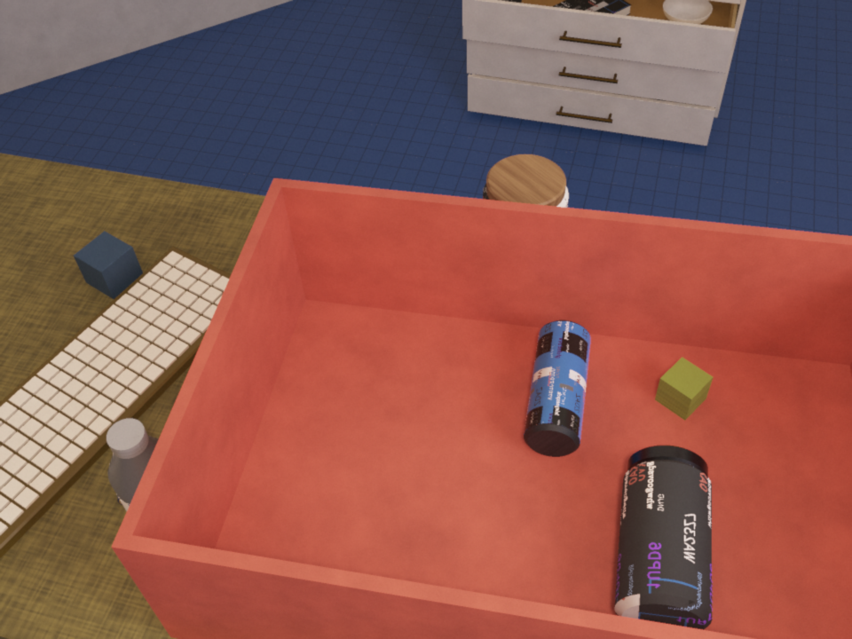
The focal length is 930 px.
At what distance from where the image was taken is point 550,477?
0.881 meters

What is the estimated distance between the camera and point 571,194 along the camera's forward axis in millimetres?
2516

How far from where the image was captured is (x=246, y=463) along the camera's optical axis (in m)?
0.905

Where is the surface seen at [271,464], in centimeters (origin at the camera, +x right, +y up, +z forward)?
(-15.0, -14.1, 90.3)

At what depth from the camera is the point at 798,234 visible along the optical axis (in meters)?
0.841

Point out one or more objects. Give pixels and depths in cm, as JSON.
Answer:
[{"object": "keyboard", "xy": [100, 384], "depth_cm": 95.6}, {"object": "block", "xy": [683, 388], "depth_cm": 89.7}]

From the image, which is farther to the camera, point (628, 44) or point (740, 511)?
point (628, 44)

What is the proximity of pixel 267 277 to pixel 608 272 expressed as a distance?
33.2 cm

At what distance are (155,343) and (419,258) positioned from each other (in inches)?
11.63

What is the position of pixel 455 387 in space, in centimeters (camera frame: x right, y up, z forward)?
(3.0, -6.9, 95.3)

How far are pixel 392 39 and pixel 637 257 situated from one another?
2314 millimetres

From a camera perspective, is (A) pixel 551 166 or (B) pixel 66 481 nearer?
(B) pixel 66 481

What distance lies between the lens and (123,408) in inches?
36.84

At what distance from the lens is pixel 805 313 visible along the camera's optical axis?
906 mm

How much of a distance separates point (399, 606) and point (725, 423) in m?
0.417

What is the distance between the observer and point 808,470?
34.43 inches

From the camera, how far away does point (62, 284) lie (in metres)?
1.073

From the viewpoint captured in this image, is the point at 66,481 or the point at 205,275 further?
the point at 205,275
